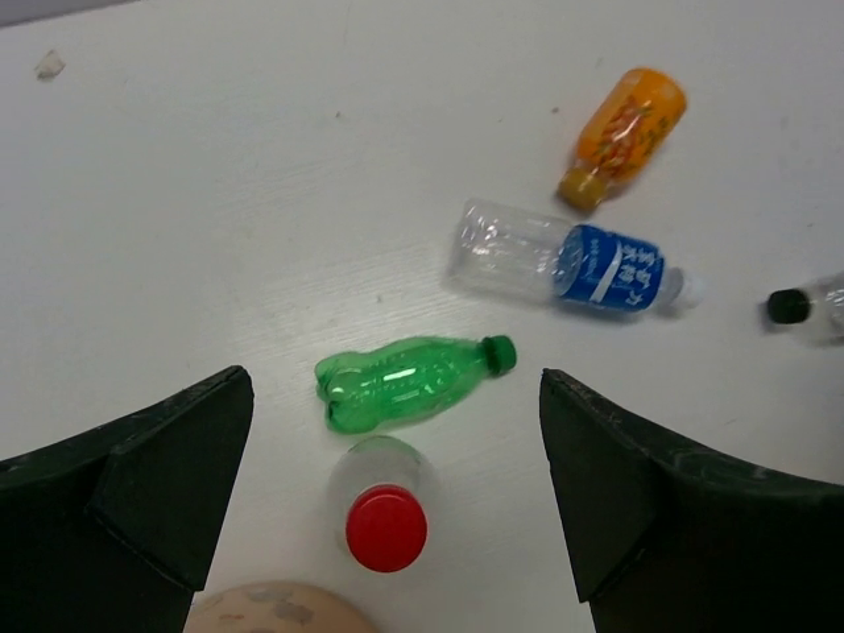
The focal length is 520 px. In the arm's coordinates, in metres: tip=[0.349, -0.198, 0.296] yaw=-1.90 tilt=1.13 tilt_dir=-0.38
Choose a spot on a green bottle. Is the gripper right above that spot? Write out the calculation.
Green bottle: at (405, 381)
Where the gripper would land: (373, 422)
Error right in the picture ≈ 0.023 m
Error up in the picture ≈ 0.029 m
Picture right, in the arm's axes = (cos(yaw), sin(yaw)) = (cos(-1.90), sin(-1.90)) = (-0.323, -0.946)
Picture up, in the arm's axes = (-sin(yaw), cos(yaw)) = (0.946, -0.323)
Move = error right · picture right + error up · picture up = 0.023 · (-0.323, -0.946) + 0.029 · (0.946, -0.323) = (0.020, -0.031) m
New position = tip + move = (0.349, -0.198) + (0.020, -0.031) = (0.369, -0.229) m
Distance to move = √(0.020² + (-0.031)²) = 0.037 m
Lined up (within 0.02 m)? 0.037 ≥ 0.02, so no
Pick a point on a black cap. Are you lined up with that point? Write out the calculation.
Black cap: at (789, 306)
Where the gripper would land: (373, 422)
Error right in the picture ≈ 0.352 m
Error up in the picture ≈ 0.098 m
Picture right, in the arm's axes = (cos(yaw), sin(yaw)) = (cos(-1.90), sin(-1.90)) = (-0.323, -0.946)
Picture up, in the arm's axes = (-sin(yaw), cos(yaw)) = (0.946, -0.323)
Move = error right · picture right + error up · picture up = 0.352 · (-0.323, -0.946) + 0.098 · (0.946, -0.323) = (-0.021, -0.365) m
New position = tip + move = (0.349, -0.198) + (-0.021, -0.365) = (0.328, -0.563) m
Distance to move = √((-0.021)² + (-0.365)²) = 0.366 m
Lined up (within 0.02 m)? 0.366 ≥ 0.02, so no
